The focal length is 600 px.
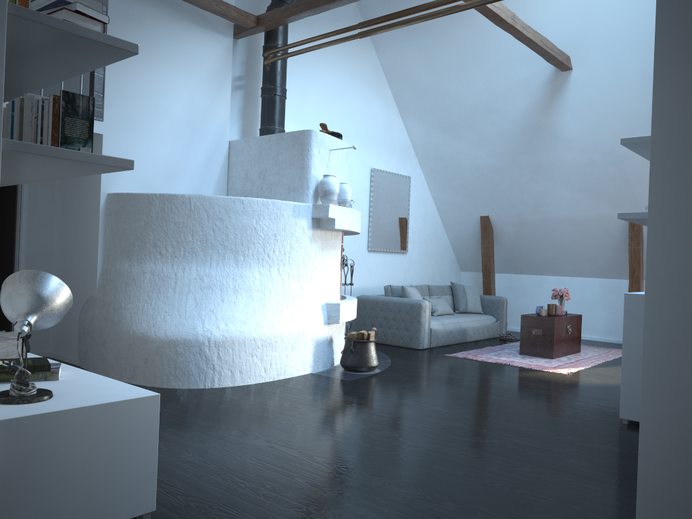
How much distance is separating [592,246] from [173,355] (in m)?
6.49

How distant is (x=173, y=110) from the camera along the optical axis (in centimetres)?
591

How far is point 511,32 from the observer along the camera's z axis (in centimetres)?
619

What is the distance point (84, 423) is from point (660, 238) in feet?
7.32

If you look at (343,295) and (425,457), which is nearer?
(425,457)

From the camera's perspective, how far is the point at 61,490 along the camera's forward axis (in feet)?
6.95

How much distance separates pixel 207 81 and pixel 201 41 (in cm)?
40

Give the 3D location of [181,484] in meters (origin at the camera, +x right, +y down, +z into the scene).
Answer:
(-0.77, 1.05, 2.79)

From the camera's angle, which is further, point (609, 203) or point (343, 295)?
point (609, 203)

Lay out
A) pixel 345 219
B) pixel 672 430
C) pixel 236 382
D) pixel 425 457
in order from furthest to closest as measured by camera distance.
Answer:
pixel 345 219
pixel 236 382
pixel 425 457
pixel 672 430

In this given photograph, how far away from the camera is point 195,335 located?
480 cm

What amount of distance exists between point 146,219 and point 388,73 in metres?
4.85

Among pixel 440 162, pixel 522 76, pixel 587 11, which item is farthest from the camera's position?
pixel 440 162

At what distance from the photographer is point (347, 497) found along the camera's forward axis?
107 inches

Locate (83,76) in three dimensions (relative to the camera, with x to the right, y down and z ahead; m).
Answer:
(-2.47, -1.72, 5.64)

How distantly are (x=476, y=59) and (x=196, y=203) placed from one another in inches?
179

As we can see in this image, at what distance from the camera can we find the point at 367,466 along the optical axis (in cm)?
313

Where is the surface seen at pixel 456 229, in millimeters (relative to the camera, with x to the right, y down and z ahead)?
(1852, -504, 10045)

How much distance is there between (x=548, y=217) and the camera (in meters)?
8.89

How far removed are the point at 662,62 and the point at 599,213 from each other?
6.54 metres

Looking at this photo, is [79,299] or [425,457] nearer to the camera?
[425,457]

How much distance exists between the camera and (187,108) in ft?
19.8

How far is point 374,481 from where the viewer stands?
2924 mm
